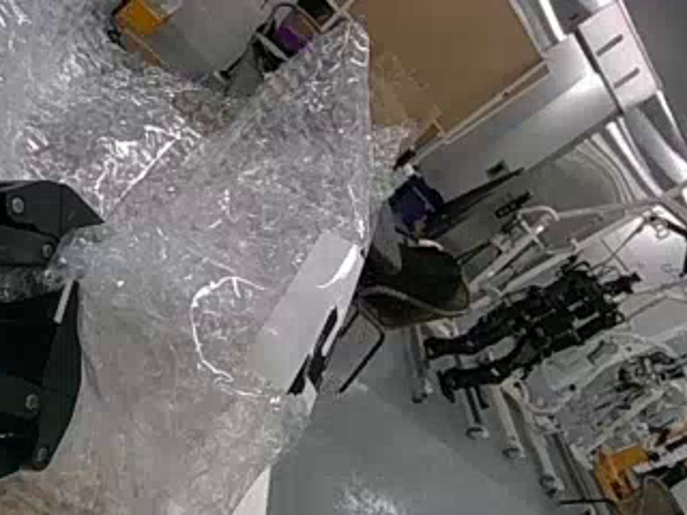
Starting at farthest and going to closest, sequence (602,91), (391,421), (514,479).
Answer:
(602,91), (514,479), (391,421)

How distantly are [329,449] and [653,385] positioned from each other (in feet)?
9.58

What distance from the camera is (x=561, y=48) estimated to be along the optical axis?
4.38 meters

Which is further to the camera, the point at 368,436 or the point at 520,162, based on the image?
the point at 520,162

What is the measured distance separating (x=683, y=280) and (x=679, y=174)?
2.75 meters

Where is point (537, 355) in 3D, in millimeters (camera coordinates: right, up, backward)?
(1232, -624, -3057)

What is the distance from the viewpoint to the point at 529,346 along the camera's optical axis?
10.020 feet

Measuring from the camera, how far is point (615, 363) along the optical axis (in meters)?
4.28

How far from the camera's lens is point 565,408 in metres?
4.55

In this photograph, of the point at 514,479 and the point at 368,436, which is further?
the point at 514,479

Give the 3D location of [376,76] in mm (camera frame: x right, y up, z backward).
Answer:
(118, 665, -1712)

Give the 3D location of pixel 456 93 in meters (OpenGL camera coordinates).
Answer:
(0.842, 1.243, -3.570)

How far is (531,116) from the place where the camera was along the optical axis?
471.8cm

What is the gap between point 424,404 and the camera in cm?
289.6

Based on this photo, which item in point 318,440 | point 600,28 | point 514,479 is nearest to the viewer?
point 318,440

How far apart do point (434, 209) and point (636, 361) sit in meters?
2.29

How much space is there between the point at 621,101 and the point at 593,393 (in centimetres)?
261.9

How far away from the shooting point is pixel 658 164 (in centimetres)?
490.0

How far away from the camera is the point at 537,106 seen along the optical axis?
465.8 cm

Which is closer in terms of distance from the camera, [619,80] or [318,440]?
[318,440]

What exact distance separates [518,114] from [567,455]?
335.1 cm

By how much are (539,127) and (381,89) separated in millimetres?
3598

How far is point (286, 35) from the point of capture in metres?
2.59
